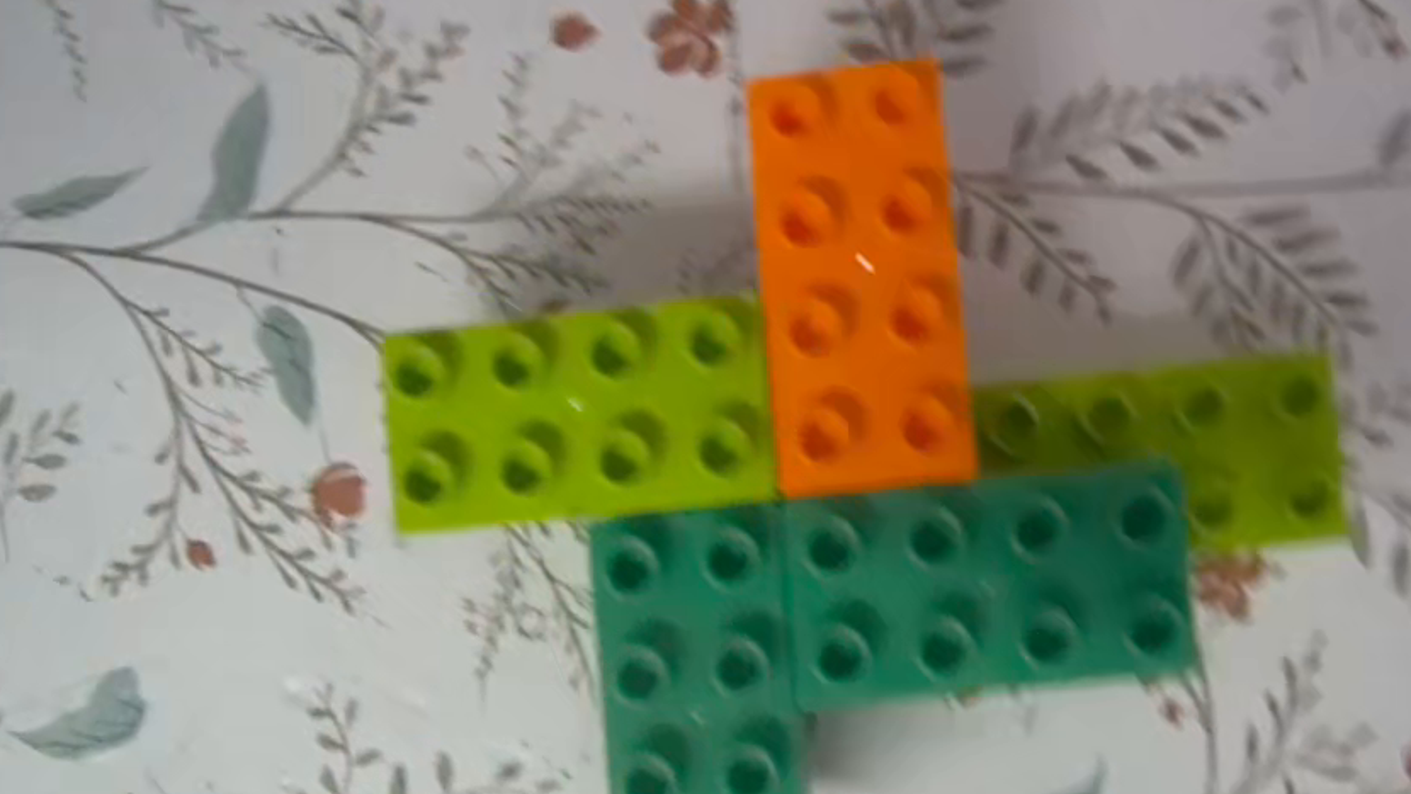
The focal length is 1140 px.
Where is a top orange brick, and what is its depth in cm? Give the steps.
Location: (849, 135)
Opposite edges: (839, 70), (880, 488)
Apparent size = sqrt((880 - 839)**2 + (488 - 70)**2) = 420 px
Real size ~ 6.4 cm
Depth = focal length * real size / apparent size = 1140 * 6.4 / 420 = 17.4 cm
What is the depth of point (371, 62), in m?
0.232
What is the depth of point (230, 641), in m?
0.232
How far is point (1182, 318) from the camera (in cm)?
22.1
